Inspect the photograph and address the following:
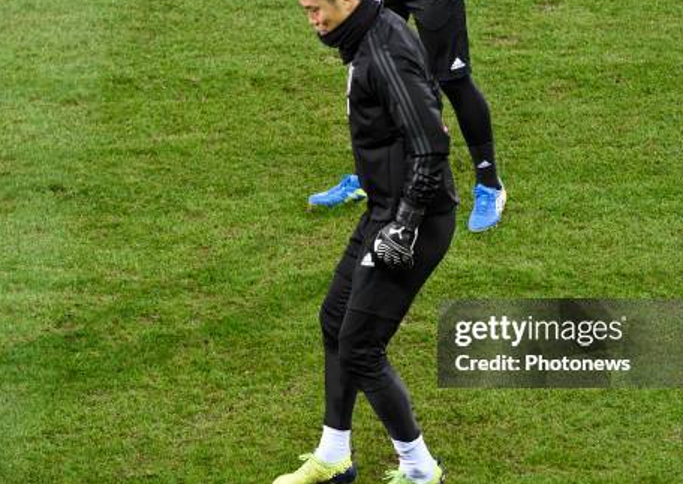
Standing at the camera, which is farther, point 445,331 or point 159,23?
point 159,23

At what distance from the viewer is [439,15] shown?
70.2ft

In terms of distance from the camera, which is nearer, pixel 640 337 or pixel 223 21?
pixel 640 337

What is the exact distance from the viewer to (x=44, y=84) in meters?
25.8

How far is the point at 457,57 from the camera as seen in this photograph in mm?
21541

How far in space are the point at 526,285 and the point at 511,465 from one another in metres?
3.30

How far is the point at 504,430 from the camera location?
18093 mm

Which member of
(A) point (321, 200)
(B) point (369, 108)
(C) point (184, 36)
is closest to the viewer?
(B) point (369, 108)

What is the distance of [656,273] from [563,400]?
240 centimetres

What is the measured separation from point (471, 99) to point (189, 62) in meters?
5.02

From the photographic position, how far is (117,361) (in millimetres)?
19491

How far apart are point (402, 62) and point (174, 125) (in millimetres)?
9194

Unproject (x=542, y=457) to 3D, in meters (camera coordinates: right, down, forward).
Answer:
(1.05, 1.13, 17.56)

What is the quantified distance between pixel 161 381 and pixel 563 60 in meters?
7.59

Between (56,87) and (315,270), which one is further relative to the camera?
(56,87)

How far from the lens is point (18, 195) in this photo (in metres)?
23.1

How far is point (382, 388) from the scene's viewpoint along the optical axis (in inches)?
645

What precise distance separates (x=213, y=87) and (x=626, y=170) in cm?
394

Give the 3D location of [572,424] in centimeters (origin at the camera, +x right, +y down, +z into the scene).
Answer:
(125, 98, 1812)

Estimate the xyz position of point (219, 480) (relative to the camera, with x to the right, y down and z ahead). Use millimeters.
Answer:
(-629, 1226, 17334)

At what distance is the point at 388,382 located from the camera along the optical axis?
53.8 ft

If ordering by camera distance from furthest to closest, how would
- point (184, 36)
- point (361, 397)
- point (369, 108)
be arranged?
point (184, 36), point (361, 397), point (369, 108)

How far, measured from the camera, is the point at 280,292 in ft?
68.4
